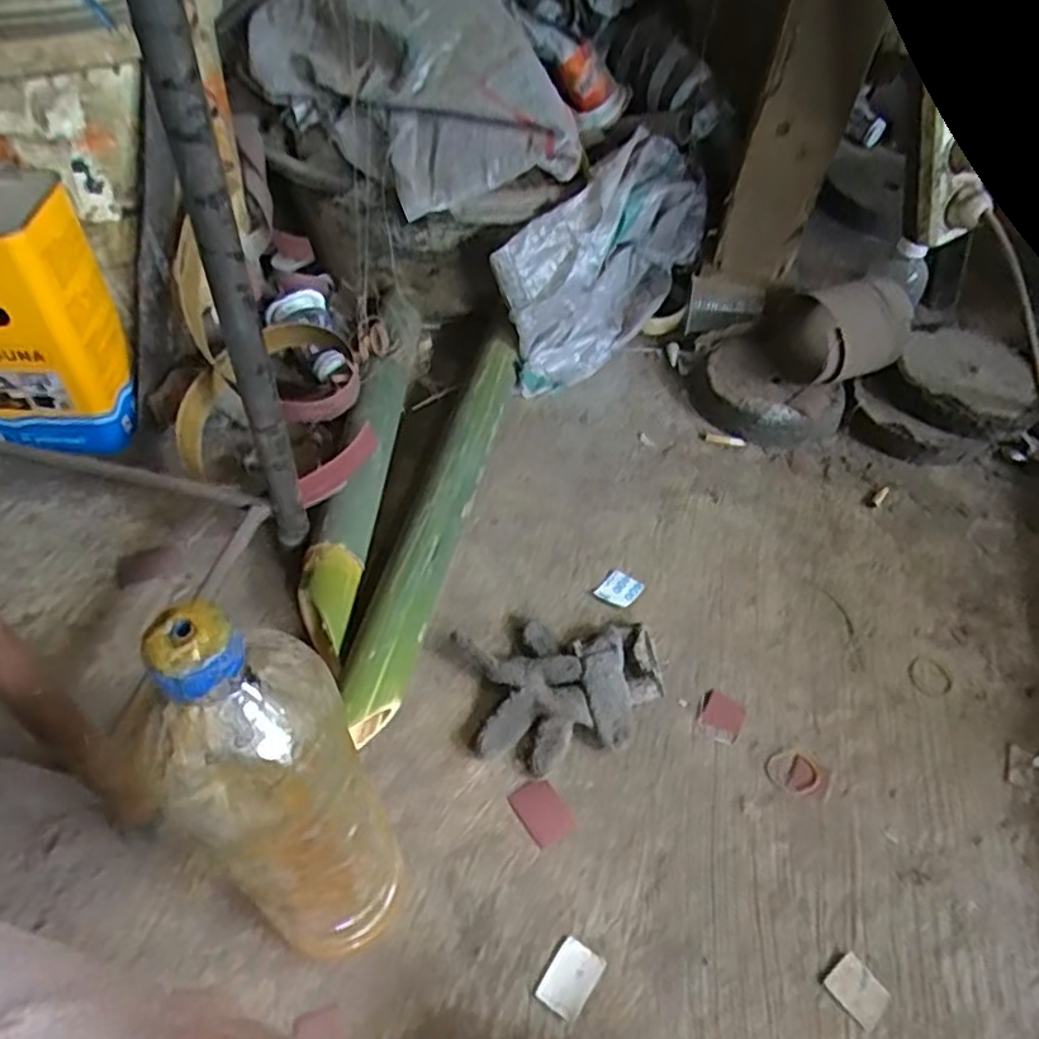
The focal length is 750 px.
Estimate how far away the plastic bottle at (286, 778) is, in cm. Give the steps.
Opposite edges: (191, 600), (330, 960)
Actual size ~ 18.2 cm
Size in pixels = sqrt((330 - 191)**2 + (960 - 600)**2) = 386 px
Depth = focal length * actual size / size in pixels = 750 * 18.2 / 386 = 35.4 cm
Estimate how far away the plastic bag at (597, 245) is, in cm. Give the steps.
Opposite edges: (518, 338), (704, 176)
Actual size ~ 27.3 cm
Size in pixels = sqrt((704 - 518)**2 + (338 - 176)**2) = 247 px
Depth = focal length * actual size / size in pixels = 750 * 27.3 / 247 = 82.9 cm
